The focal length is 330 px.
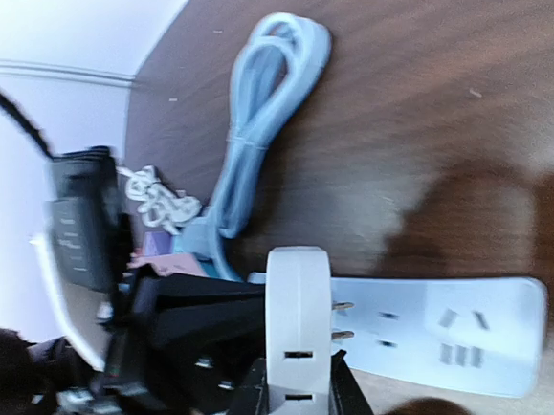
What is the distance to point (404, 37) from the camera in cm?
15.0

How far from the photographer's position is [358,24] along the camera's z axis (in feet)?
0.57

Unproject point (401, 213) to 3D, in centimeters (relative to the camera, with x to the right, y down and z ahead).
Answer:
(6.3, 0.3, 15.6)

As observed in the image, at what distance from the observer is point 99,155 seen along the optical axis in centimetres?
10.9

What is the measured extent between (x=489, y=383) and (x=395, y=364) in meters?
0.05

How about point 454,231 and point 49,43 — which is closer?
point 454,231

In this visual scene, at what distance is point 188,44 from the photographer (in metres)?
0.40

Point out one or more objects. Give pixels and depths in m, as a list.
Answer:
- white plug (299, 306): 0.076 m
- pale blue power strip (441, 335): 0.134 m

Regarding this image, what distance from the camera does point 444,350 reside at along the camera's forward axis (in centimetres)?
13.1

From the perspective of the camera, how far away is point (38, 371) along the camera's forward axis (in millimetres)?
130

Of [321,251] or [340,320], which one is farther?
[340,320]

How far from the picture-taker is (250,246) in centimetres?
26.3

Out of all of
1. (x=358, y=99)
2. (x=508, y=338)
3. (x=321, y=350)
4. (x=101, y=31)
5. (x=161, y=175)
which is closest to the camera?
(x=321, y=350)

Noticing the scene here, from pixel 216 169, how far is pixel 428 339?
241mm

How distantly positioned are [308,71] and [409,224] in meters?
0.12

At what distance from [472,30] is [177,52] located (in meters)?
0.42

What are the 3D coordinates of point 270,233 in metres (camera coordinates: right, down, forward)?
(-0.005, 0.020, 0.242)

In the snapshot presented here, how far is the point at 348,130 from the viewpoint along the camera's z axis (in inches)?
7.21
